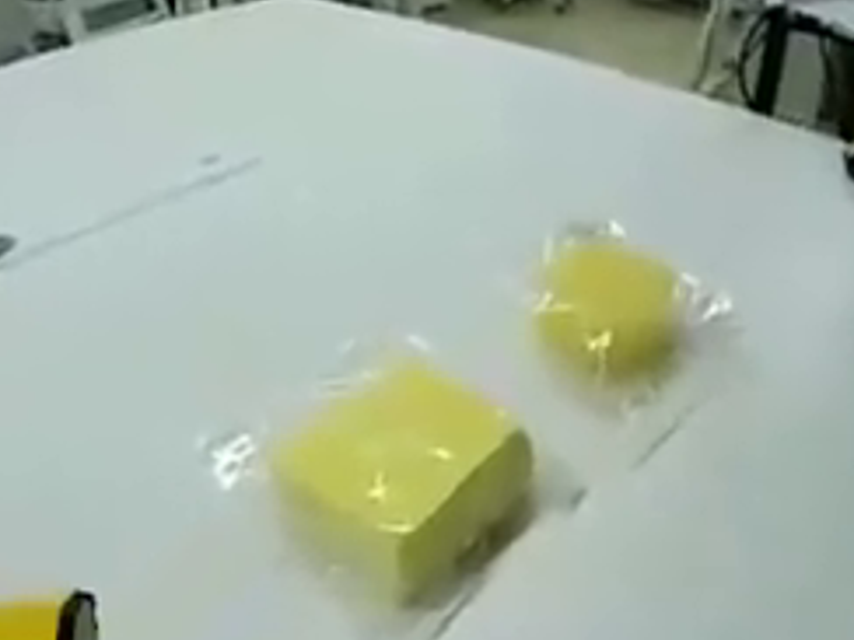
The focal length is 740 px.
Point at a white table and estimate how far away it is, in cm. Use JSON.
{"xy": [92, 323], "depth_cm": 39.6}
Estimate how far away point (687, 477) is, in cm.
33.3
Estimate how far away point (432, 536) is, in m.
0.26
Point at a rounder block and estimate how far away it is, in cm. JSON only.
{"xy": [610, 299], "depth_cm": 39.0}
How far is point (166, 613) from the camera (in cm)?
24.3
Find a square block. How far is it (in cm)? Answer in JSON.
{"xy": [400, 470], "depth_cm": 27.5}
